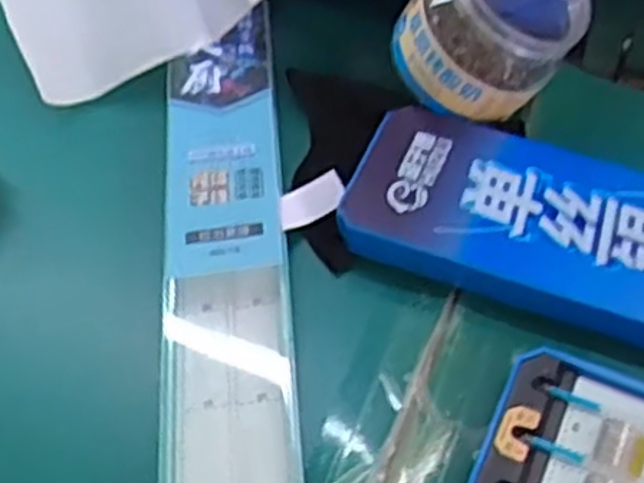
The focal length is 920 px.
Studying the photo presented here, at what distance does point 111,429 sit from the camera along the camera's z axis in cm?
39.9

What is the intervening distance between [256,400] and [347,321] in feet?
0.203

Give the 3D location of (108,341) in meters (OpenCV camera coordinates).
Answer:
(-0.097, 0.046, 0.437)

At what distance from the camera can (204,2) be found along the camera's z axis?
53.4cm

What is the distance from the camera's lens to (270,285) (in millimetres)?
438

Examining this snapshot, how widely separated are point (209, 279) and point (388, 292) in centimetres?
8.6

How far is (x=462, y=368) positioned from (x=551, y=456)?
0.059 m

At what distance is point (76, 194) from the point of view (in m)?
0.516

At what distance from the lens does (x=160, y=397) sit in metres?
0.405

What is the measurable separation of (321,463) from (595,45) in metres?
0.295

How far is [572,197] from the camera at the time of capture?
1.464 feet

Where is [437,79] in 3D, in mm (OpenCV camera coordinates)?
(61, -84, 476)

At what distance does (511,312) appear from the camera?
43.3 cm

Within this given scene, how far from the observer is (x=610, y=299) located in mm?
418

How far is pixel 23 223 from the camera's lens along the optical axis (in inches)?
19.86

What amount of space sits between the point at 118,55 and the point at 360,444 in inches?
10.43

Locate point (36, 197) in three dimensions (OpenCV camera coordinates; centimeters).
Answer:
(-15.2, -2.3, 51.8)

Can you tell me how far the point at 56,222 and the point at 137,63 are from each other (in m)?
0.100
